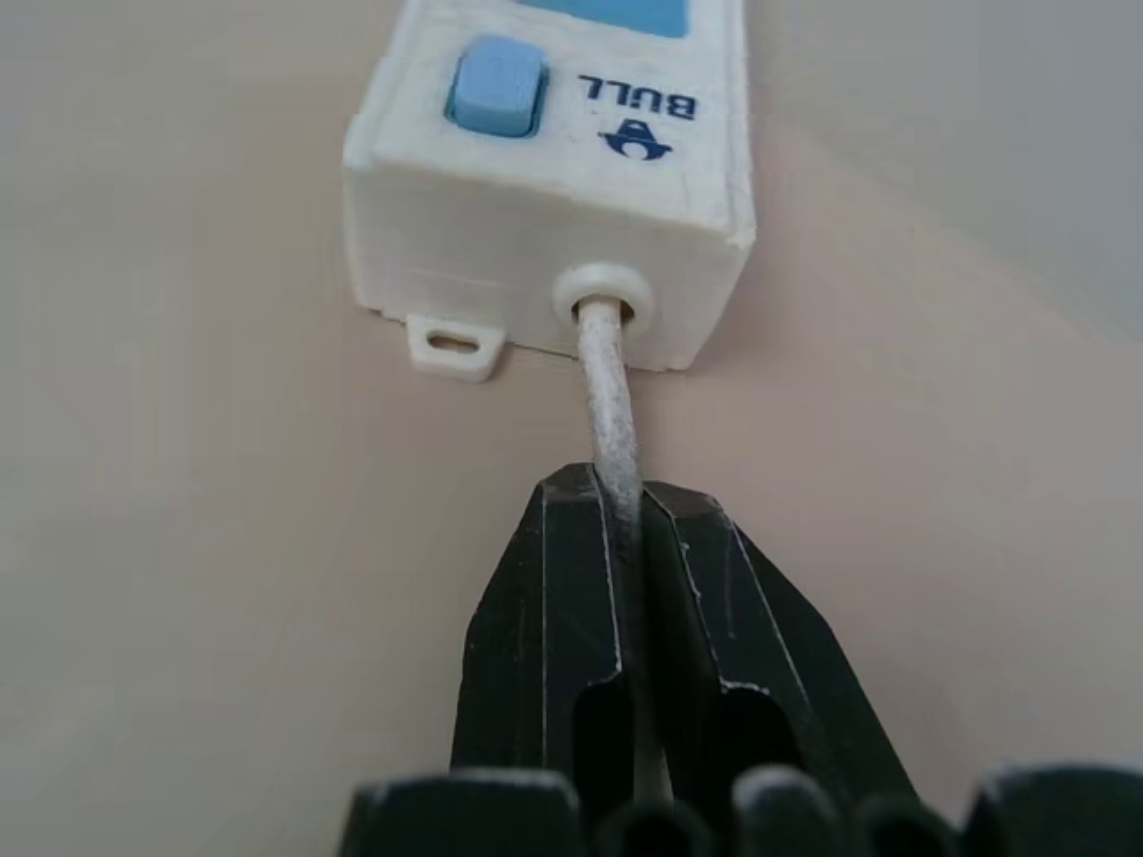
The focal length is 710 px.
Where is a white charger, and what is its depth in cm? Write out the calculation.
Location: (549, 150)
Opposite edges: (345, 190), (750, 190)
Size in pixels = 750 - 345 = 405 px
True size ≈ 6.4 cm
Depth = focal length · true size / size in pixels = 710 · 6.4 / 405 = 11.2 cm
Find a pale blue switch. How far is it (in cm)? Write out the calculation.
Location: (497, 88)
Opposite edges: (490, 132), (506, 37)
Size in pixels = √((506 - 490)² + (132 - 37)²) = 96 px
True size ≈ 1.4 cm
Depth = focal length · true size / size in pixels = 710 · 1.4 / 96 = 10.4 cm
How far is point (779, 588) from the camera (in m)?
0.071
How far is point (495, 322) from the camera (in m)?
0.126
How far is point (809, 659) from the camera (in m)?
0.065
